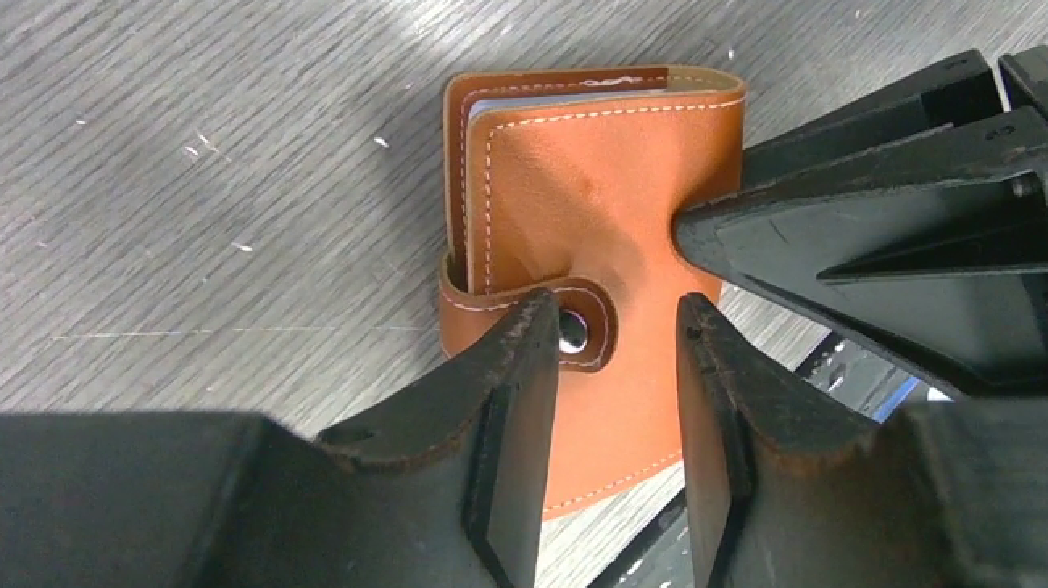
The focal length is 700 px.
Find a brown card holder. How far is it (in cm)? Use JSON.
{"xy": [582, 149], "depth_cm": 14.2}
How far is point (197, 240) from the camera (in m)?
0.135
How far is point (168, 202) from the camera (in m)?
0.130
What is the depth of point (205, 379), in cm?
14.6
